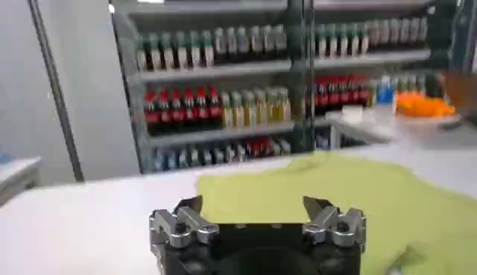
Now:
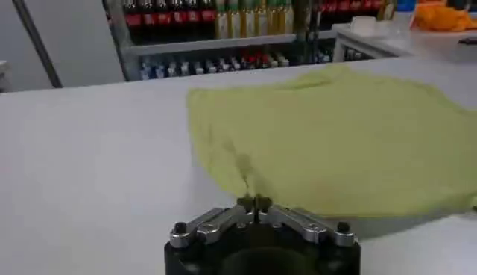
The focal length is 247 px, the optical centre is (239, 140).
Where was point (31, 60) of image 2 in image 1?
[60, 153]
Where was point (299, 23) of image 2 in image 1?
[296, 113]
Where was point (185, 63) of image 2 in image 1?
[195, 151]
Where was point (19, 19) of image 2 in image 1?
[59, 120]
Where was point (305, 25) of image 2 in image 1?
[302, 115]
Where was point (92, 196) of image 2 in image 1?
out of view
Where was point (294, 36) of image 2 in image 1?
[292, 124]
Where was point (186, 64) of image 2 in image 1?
[196, 152]
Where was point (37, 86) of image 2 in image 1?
[60, 175]
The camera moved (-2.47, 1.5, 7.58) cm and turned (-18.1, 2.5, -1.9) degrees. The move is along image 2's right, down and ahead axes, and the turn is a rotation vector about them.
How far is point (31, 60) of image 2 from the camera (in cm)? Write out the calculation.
Same point in image 1: (60, 153)
Lens distortion: small
Without the rotation = (60, 153) rotated by (18.1, -2.5, 1.9) degrees = (36, 66)
Parallax in y = 66 - 60 = 6 px, too small to triangulate
Depth by eye ≈ 169.1 cm
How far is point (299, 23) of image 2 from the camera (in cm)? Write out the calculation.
Same point in image 1: (296, 113)
Lens distortion: small
Without the rotation = (296, 113) rotated by (18.1, -2.5, 1.9) degrees = (292, 31)
Parallax in y = 31 - 23 = 8 px, too small to triangulate
Depth by eye ≈ 131.1 cm
